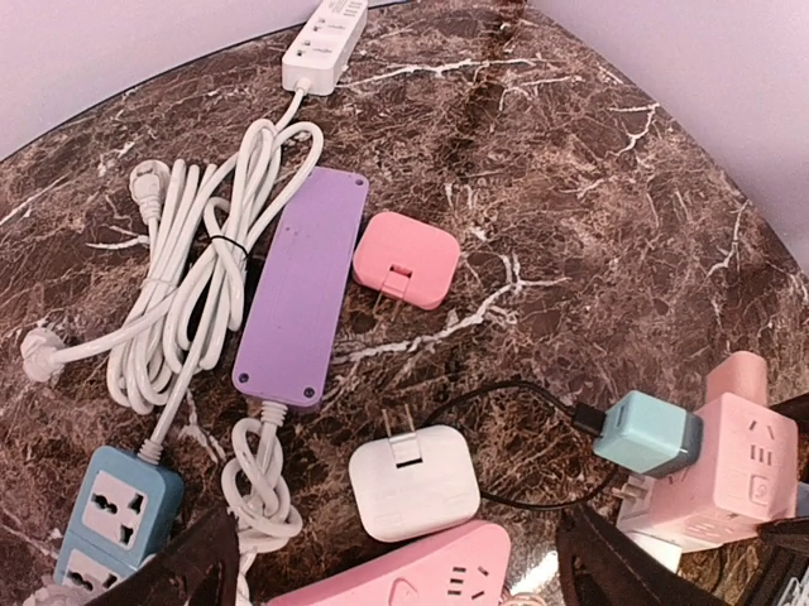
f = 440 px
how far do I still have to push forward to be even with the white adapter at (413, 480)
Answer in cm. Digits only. 10.0
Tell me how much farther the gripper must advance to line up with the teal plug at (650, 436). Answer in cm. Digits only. 6.8
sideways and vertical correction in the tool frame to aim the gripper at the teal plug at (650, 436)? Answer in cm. right: 11.5, down: 3.7
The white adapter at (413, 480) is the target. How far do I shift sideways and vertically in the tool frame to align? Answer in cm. right: 0.8, down: 8.8
